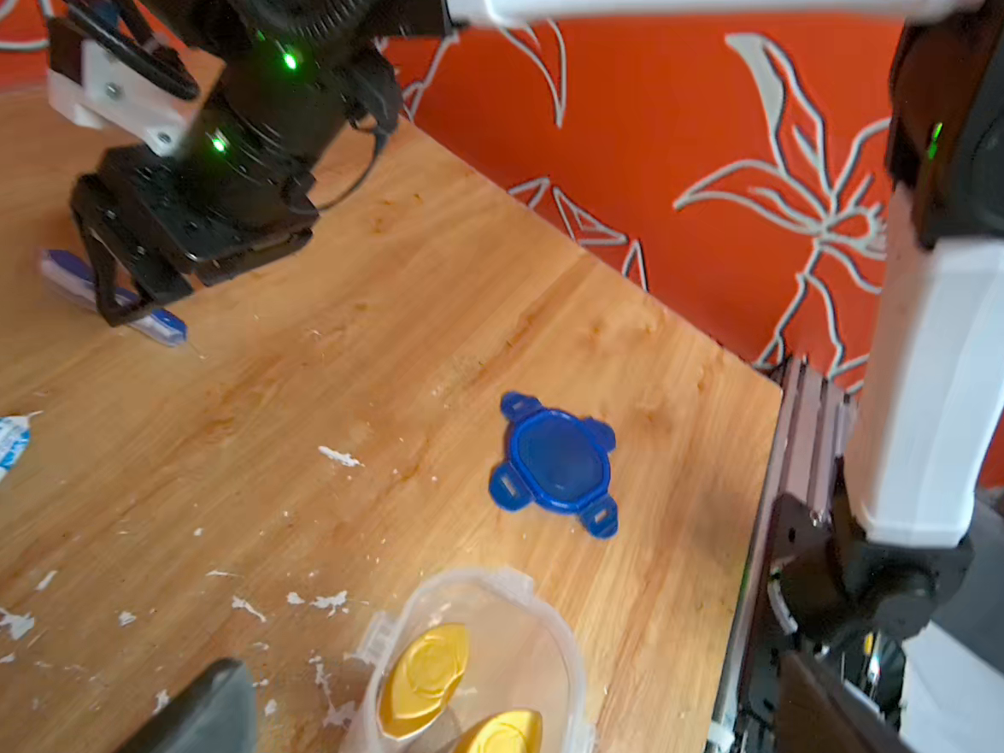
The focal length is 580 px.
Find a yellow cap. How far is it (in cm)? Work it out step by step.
Location: (429, 669)
Edge pixels: (394, 663), (452, 695)
Span in the image = √((452 − 394)² + (695 − 663)²) = 66 px
Actual span ≈ 2.4 cm
Distance = focal length × actual span ÷ span in the image = 580 × 2.4 ÷ 66 = 21.1 cm
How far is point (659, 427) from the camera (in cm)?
52.6
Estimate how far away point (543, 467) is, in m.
0.44
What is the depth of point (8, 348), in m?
0.35
